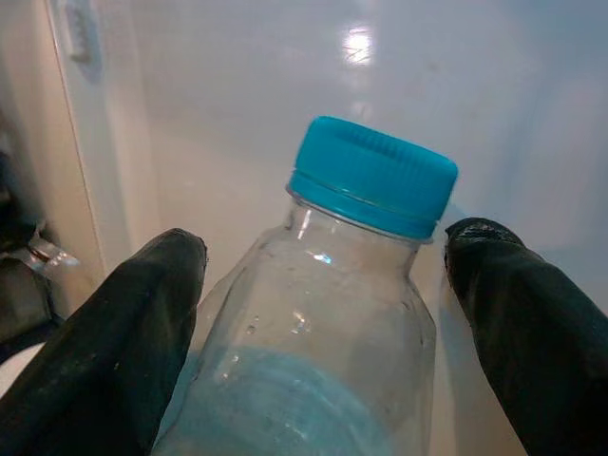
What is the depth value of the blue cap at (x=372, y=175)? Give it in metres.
Roughly 0.074 m
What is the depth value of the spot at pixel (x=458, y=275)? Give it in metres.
Roughly 0.091 m
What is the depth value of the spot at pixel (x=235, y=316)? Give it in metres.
Roughly 0.087 m
